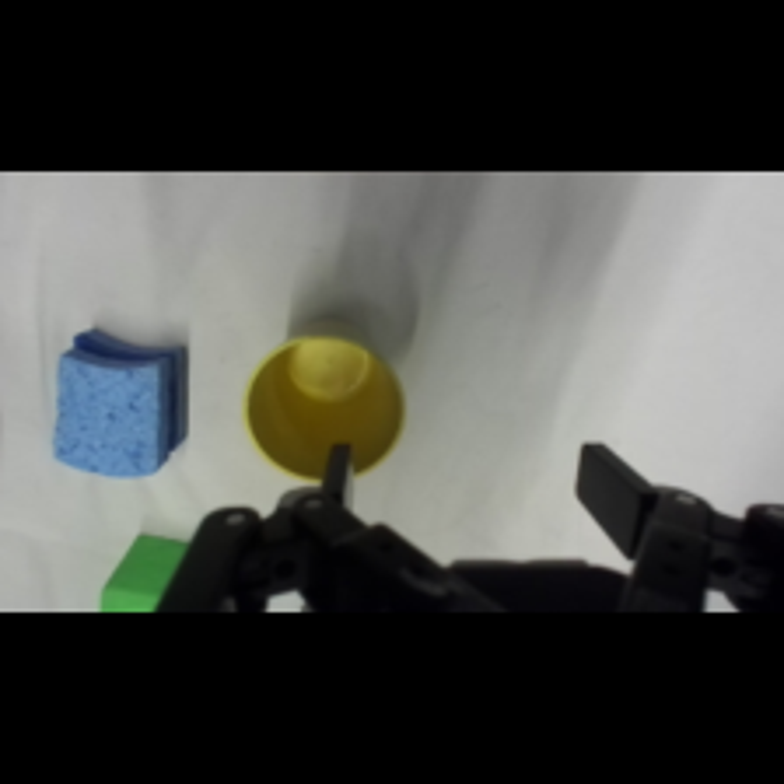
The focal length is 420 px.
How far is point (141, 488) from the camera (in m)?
0.30
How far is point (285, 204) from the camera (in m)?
0.24
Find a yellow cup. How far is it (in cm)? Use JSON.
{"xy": [327, 411], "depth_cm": 27.5}
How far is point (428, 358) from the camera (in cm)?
28.1
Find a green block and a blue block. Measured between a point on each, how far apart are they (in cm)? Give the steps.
Green block: at (145, 575), depth ~ 28.6 cm
Blue block: at (120, 404), depth ~ 23.5 cm
Gap in the image plane ~ 11.8 cm
Depth gap = 28.6 - 23.5 = 5.1 cm
Distance = sqrt(gap in the image plane**2 + depth gap**2) = sqrt(11.8**2 + 5.1**2) = 12.9 cm
